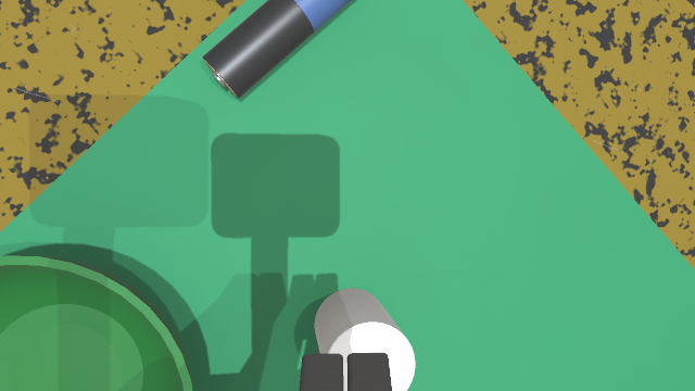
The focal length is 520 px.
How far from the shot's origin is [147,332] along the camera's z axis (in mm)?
206

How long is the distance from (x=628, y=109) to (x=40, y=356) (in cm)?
27.8

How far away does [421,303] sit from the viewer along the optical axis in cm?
23.4

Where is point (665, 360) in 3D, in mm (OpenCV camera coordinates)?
(155, 80, 253)

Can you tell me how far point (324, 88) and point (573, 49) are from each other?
11.6 centimetres

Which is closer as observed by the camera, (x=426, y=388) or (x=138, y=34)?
(x=138, y=34)

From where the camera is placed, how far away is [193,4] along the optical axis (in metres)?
0.212

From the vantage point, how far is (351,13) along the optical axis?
221mm

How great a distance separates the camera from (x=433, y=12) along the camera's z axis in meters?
0.226

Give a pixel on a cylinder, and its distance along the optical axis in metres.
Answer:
(364,332), 0.179 metres

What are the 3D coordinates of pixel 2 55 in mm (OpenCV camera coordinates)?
(-136, -55, 204)

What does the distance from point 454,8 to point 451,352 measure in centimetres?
15.5

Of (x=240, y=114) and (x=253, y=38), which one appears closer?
(x=253, y=38)

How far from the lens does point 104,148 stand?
0.211m

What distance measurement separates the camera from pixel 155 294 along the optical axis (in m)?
0.217

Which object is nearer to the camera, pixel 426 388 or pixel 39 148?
pixel 39 148

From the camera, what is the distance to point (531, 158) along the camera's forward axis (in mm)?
236

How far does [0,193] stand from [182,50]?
0.304 feet

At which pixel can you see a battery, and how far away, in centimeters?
(266, 40), 19.7 centimeters
